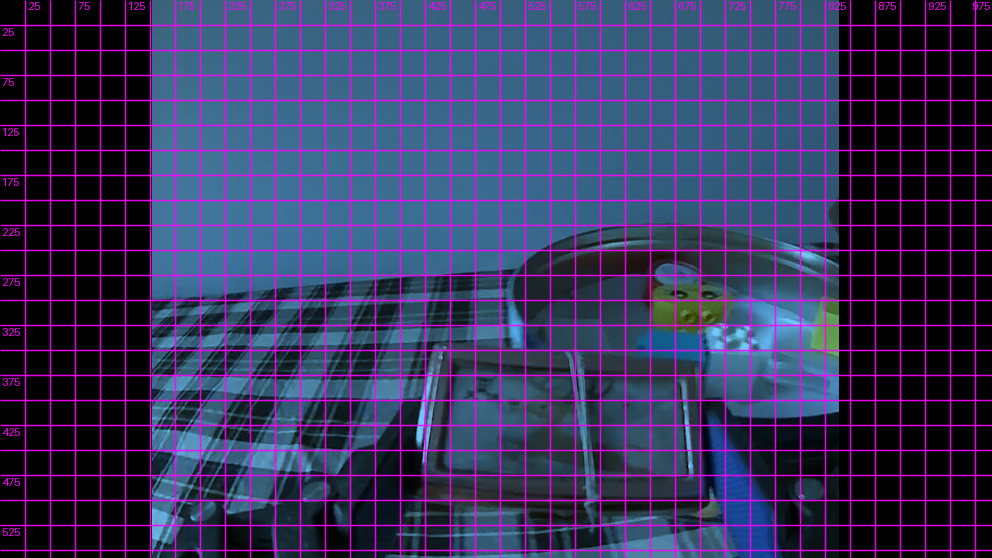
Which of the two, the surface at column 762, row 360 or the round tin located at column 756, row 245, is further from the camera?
the round tin located at column 756, row 245
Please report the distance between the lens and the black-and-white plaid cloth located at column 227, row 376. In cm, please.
around 29.3 cm
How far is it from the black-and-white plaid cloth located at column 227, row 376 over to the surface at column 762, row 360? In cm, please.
around 39.9 cm
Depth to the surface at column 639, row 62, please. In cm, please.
around 37.0 cm
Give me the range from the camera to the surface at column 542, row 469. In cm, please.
around 9.0 cm
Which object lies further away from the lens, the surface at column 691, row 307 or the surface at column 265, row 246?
the surface at column 265, row 246
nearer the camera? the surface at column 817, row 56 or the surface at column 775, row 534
the surface at column 775, row 534
